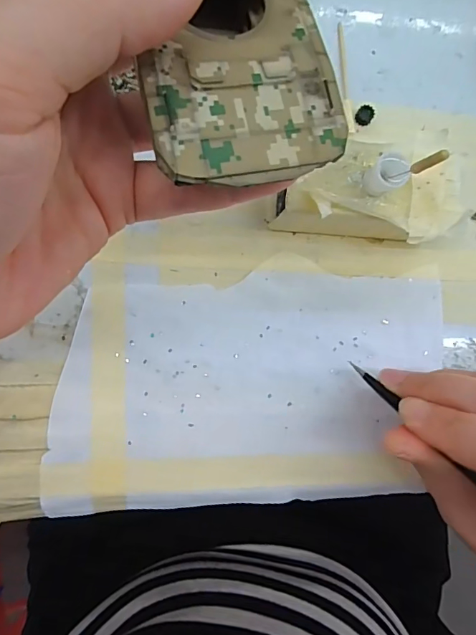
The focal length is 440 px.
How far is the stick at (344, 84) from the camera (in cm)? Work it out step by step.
Endpoints: (338, 24), (351, 133)
Actual size ≈ 5.6 cm
Size in the image = √((351 - 338)² + (133 - 24)²) = 110 px
Depth = focal length × actual size / size in the image = 440 × 5.6 / 110 = 22.4 cm
